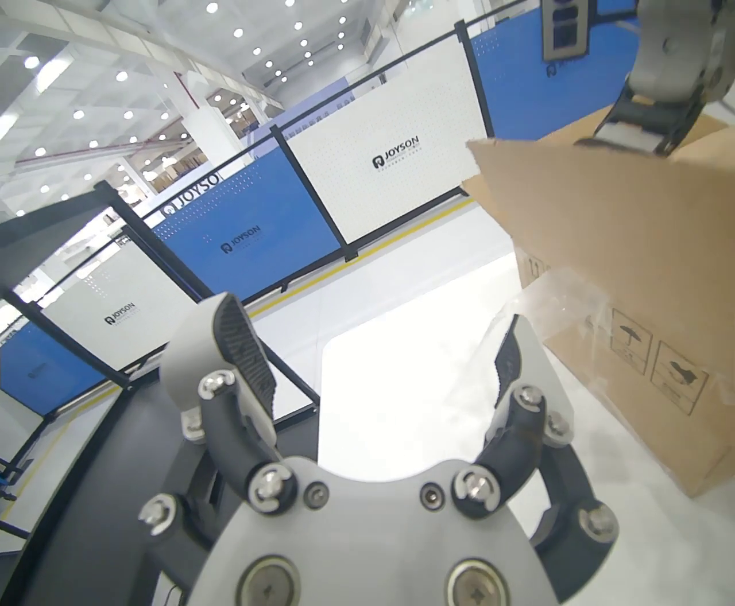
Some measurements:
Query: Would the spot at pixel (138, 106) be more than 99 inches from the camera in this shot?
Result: Yes.
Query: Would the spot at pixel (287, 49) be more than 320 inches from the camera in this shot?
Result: No.
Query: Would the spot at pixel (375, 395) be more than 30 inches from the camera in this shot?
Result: No.
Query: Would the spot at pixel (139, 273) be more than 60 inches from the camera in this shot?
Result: Yes.
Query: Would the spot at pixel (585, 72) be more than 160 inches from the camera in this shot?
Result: No.
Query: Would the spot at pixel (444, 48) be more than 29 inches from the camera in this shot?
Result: Yes.
